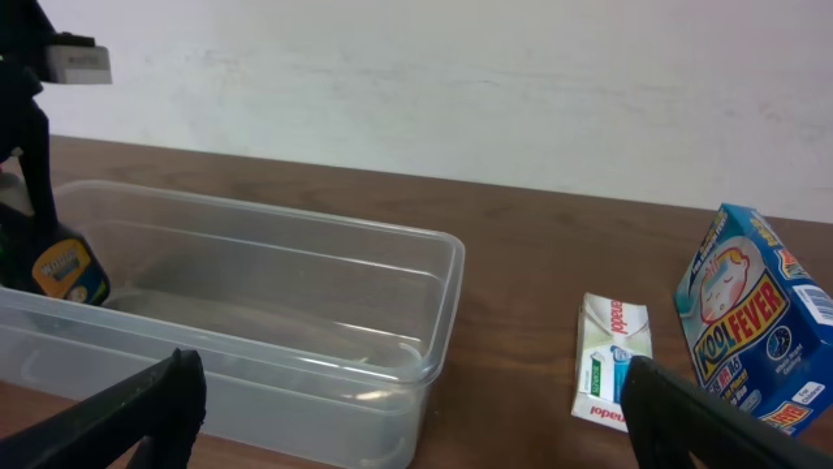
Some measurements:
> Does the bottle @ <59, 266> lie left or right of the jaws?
left
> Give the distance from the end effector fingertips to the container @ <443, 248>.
19.7 cm
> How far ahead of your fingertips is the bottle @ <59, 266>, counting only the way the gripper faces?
17.3 cm
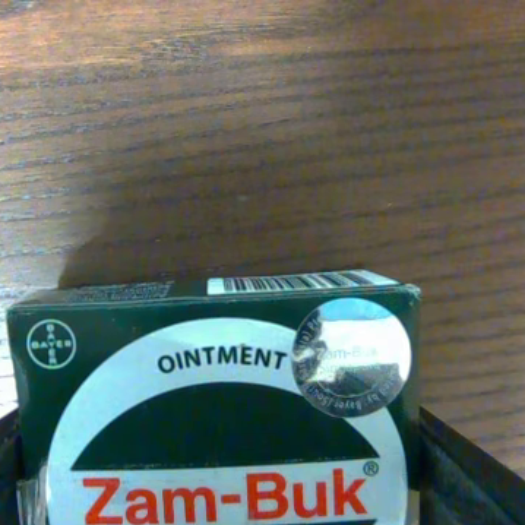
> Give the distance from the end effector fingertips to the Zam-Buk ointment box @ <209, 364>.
3.2 cm
